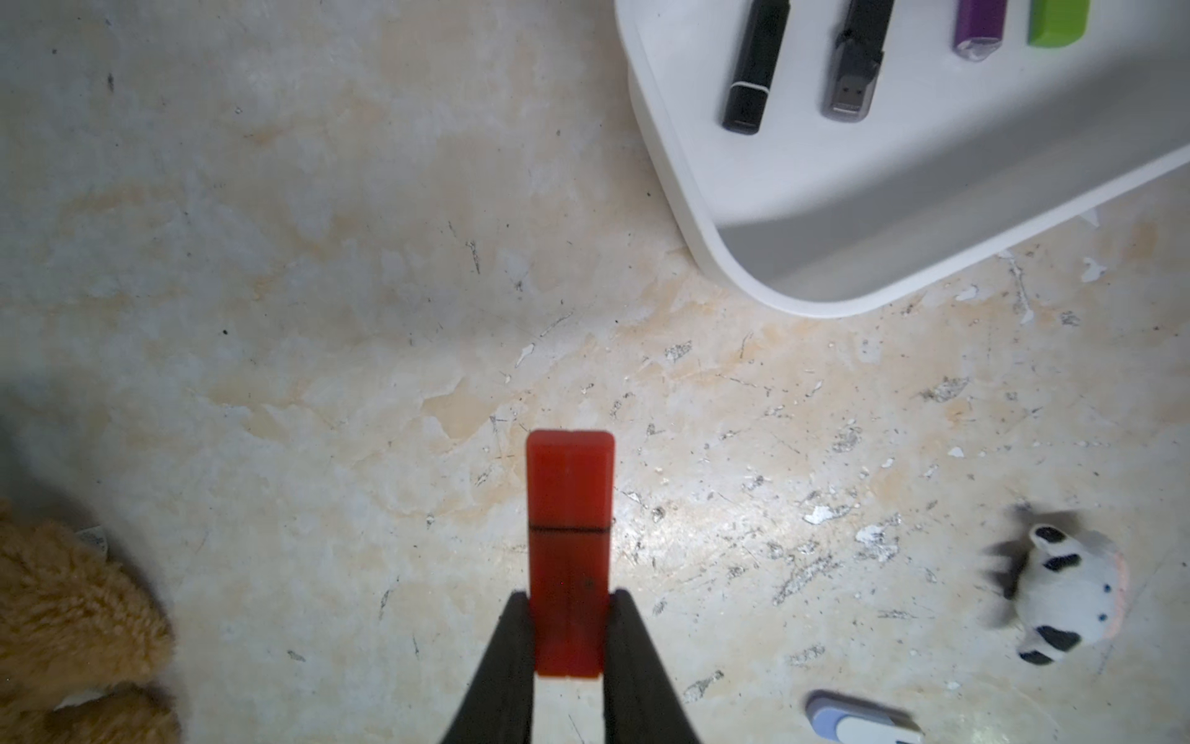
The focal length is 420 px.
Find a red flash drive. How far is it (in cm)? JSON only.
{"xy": [572, 458], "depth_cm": 7.8}
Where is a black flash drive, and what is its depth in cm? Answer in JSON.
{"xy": [857, 60], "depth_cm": 19.2}
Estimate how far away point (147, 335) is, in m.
0.231
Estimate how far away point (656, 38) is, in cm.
20.5
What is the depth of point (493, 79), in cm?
21.1
